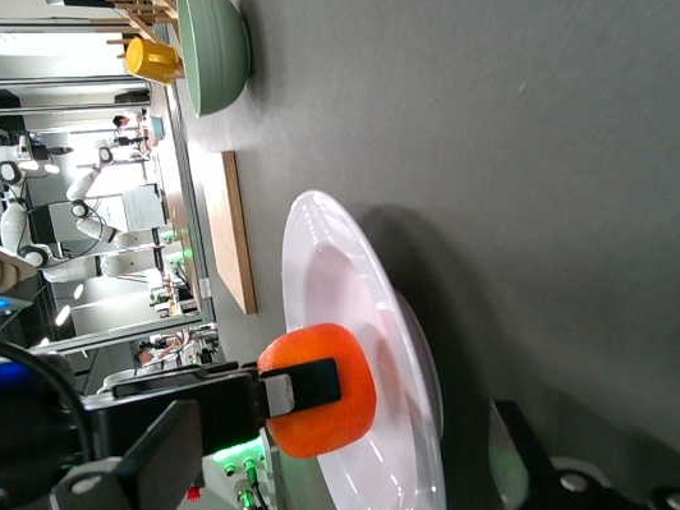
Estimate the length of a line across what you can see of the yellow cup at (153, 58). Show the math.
Real size ≈ 6.4 cm
Endpoints: (149, 78), (158, 43)
Size in the image = √((158 − 149)² + (78 − 43)²) = 36 px
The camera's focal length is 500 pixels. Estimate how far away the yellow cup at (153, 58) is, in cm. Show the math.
Distance = focal length × real size ÷ size in the image = 500 × 6.4 ÷ 36 = 88.9 cm
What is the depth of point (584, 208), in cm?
14.6
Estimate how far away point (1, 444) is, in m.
0.195
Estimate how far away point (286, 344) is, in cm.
26.4
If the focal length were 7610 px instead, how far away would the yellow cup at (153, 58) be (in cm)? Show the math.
Distance = focal length × real size ÷ size in the image = 7610 × 6.4 ÷ 36 = 1352.9 cm
